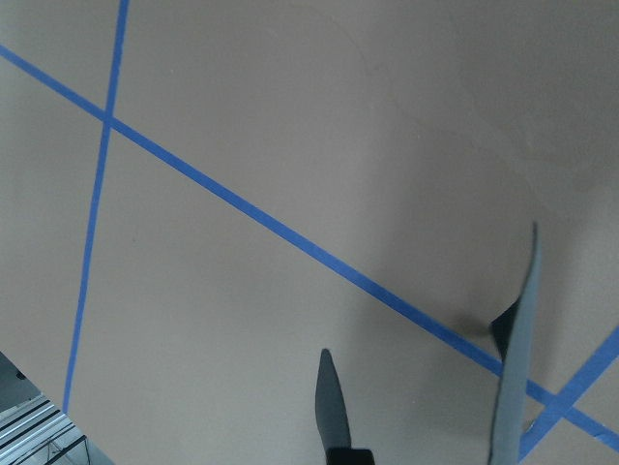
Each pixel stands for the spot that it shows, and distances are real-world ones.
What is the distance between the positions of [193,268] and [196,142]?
11.1cm

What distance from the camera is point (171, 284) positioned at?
0.410m

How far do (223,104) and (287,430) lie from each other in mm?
278

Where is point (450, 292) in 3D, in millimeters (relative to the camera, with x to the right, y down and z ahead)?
(91, 39, 288)

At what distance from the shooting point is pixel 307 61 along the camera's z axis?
0.962ft

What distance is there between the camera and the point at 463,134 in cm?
25.9

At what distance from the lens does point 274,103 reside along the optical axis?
0.313 m

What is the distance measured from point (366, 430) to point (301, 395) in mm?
59

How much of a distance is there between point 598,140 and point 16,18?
487 mm

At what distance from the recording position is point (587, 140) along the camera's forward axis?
231 mm

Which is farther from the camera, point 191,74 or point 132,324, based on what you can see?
point 132,324

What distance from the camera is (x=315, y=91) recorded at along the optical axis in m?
0.296

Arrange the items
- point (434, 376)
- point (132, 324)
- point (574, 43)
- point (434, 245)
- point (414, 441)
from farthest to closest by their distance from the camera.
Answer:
point (132, 324)
point (414, 441)
point (434, 376)
point (434, 245)
point (574, 43)

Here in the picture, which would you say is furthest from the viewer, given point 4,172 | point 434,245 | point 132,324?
point 4,172

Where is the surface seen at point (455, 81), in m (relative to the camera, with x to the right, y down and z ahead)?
(0.083, -0.085, 0.253)

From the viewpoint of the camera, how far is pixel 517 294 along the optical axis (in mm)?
268

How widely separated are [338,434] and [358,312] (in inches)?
6.69

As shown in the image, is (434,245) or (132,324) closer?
(434,245)

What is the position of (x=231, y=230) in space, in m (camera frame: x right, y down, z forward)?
(-0.063, -0.001, 0.360)

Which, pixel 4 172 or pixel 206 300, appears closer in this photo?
pixel 206 300

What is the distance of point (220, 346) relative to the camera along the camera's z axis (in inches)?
15.79

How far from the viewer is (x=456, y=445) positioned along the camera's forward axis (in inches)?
12.40

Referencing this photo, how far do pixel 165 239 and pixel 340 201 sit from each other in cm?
17.7
